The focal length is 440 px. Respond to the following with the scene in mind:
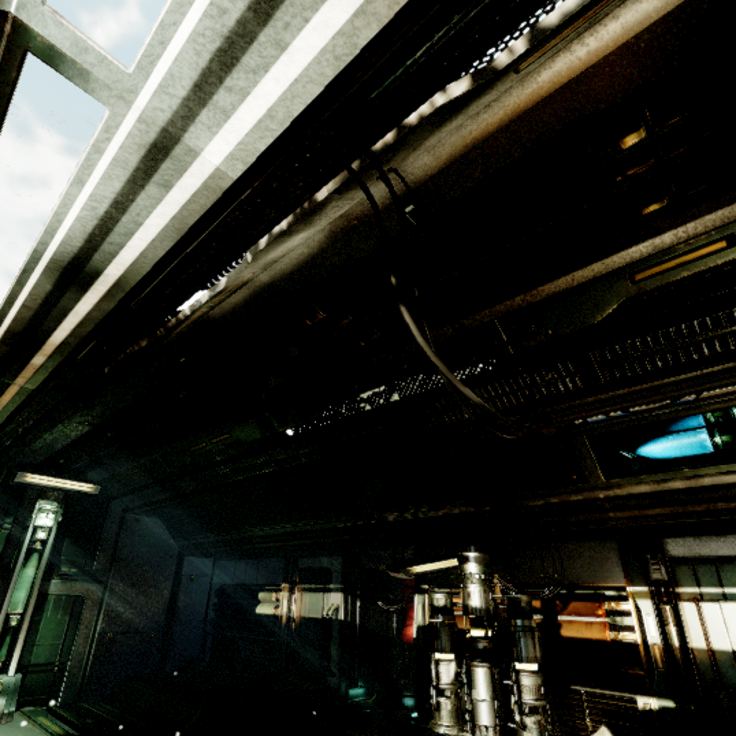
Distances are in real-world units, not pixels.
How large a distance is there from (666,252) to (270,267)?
305cm

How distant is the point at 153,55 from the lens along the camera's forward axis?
1667 millimetres

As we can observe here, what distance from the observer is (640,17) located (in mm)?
2146

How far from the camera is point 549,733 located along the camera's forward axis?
14.5 ft

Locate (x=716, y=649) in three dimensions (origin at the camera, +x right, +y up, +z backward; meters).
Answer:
(3.94, -3.21, -4.89)

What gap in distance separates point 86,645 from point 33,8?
1198 cm

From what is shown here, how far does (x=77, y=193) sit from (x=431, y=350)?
1.94 meters

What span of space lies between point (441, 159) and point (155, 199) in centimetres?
166

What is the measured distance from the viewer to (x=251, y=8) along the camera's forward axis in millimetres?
1546

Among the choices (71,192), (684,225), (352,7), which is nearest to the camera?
(352,7)

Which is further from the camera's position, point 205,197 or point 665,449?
point 665,449

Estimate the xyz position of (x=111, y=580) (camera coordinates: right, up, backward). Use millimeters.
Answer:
(-6212, -5159, -10066)

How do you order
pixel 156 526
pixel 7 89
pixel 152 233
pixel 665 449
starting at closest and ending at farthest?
pixel 7 89
pixel 152 233
pixel 665 449
pixel 156 526

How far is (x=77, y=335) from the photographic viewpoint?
337cm

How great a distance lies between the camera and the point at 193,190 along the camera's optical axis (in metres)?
2.18

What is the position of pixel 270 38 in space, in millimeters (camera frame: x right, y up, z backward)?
(-352, 1159, -1623)

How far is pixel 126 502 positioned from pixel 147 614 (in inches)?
114

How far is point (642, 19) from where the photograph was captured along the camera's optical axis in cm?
215

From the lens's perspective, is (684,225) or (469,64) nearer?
(469,64)

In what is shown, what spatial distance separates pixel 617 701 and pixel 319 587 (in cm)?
570

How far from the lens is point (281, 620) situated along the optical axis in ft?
31.0

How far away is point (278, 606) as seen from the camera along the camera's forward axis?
989cm
